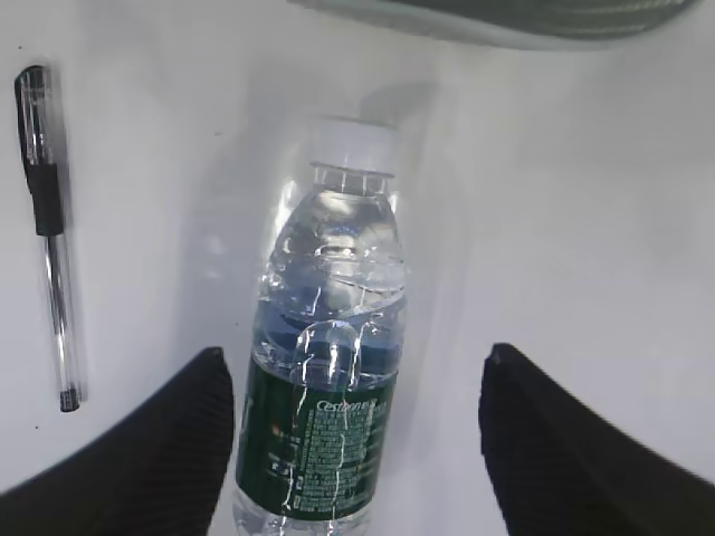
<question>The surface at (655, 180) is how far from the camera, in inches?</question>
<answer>Close to 9.5in.</answer>
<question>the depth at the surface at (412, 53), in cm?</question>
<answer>Roughly 22.6cm.</answer>
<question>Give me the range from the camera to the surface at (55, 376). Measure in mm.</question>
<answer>255mm from the camera.</answer>
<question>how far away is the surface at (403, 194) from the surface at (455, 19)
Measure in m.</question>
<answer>~0.074m</answer>
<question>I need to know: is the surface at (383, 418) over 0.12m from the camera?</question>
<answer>yes</answer>
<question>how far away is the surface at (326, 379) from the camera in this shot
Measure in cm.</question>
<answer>Maybe 19.7cm.</answer>
